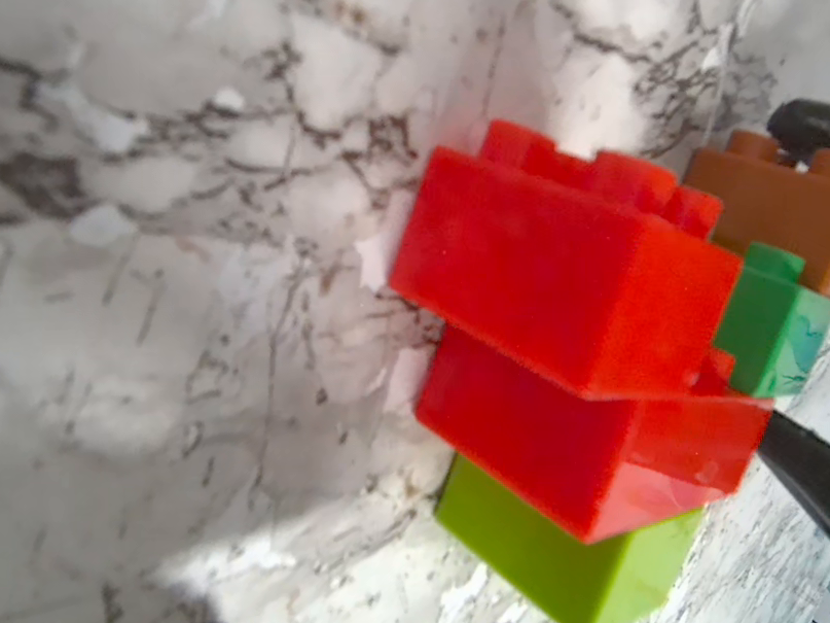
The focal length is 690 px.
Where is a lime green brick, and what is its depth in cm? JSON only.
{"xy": [602, 586], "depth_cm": 10.3}
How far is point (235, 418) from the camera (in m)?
0.085
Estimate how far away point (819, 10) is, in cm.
16.5
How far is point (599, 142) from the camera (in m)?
0.119
